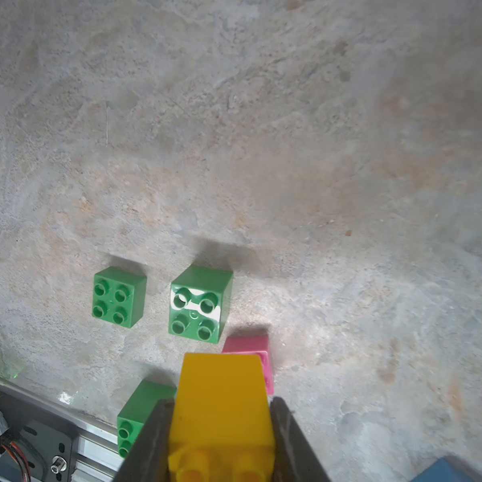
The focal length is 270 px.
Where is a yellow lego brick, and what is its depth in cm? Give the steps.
Location: (220, 437)
Endpoints: (172, 417), (270, 417)
Apparent size = 270 - 172 = 98 px
Physical size ≈ 2.8 cm
Depth = focal length * physical size / apparent size = 270 * 2.8 / 98 = 7.7 cm
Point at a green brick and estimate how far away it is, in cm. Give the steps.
Location: (118, 286)
Endpoints: (93, 294), (144, 299)
Apparent size = sqrt((144 - 93)^2 + (299 - 294)^2) = 51 px
Physical size ≈ 3.6 cm
Depth = focal length * physical size / apparent size = 270 * 3.6 / 51 = 19.1 cm
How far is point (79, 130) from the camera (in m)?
0.197
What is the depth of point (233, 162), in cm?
17.7
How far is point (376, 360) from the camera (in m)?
0.184
